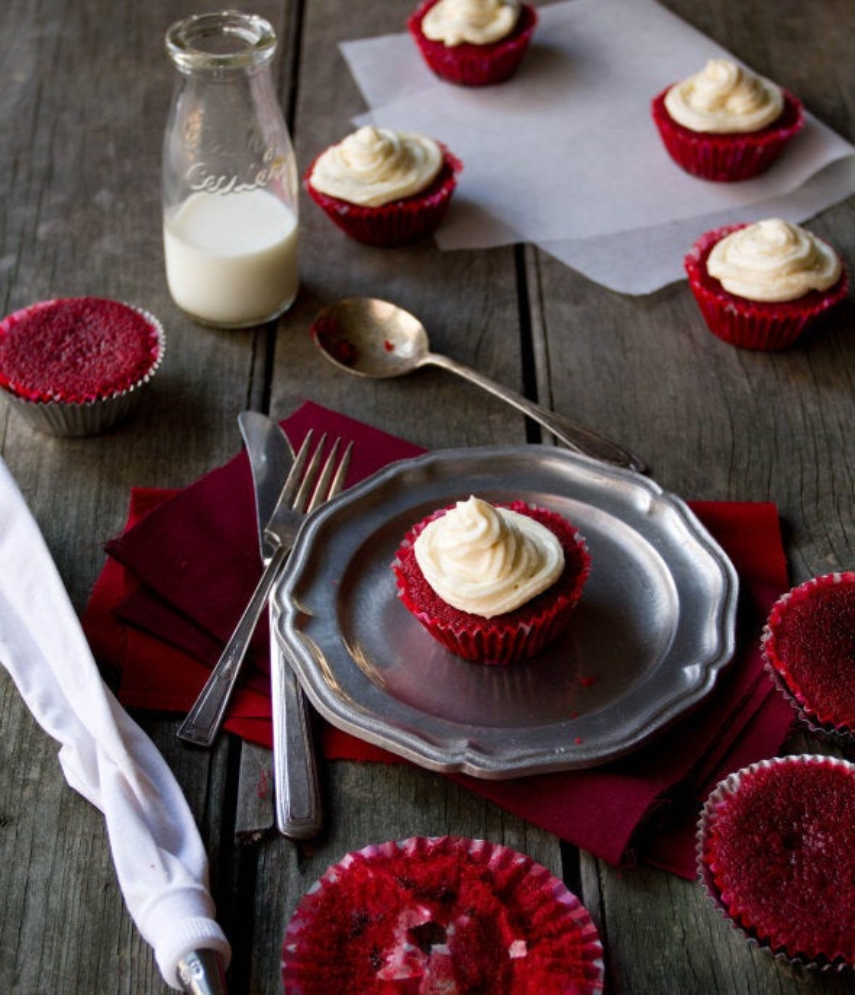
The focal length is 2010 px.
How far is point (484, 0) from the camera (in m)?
1.065
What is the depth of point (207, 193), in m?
0.888
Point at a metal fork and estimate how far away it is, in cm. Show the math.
Location: (283, 538)
Edges: (193, 741), (338, 440)
Apparent size = sqrt((338 - 193)^2 + (741 - 440)^2) = 334 px
Real size ≈ 13.0 cm
Distance = focal length * real size / apparent size = 2010 * 13.0 / 334 = 78.2 cm
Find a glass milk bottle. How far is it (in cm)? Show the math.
Location: (229, 174)
Edges: (220, 15), (235, 325)
Apparent size = sqrt((235 - 220)^2 + (325 - 15)^2) = 310 px
Real size ≈ 13.7 cm
Distance = focal length * real size / apparent size = 2010 * 13.7 / 310 = 88.8 cm
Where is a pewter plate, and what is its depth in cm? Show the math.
Location: (536, 698)
Edges: (280, 620), (732, 615)
Apparent size = sqrt((732 - 280)^2 + (620 - 615)^2) = 452 px
Real size ≈ 16.7 cm
Distance = focal length * real size / apparent size = 2010 * 16.7 / 452 = 74.3 cm
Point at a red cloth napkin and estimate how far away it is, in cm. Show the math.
Location: (222, 566)
Edges: (106, 566), (778, 746)
Apparent size = sqrt((778 - 106)^2 + (746 - 566)^2) = 696 px
Real size ≈ 25.9 cm
Distance = focal length * real size / apparent size = 2010 * 25.9 / 696 = 74.8 cm
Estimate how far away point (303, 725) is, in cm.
70.9
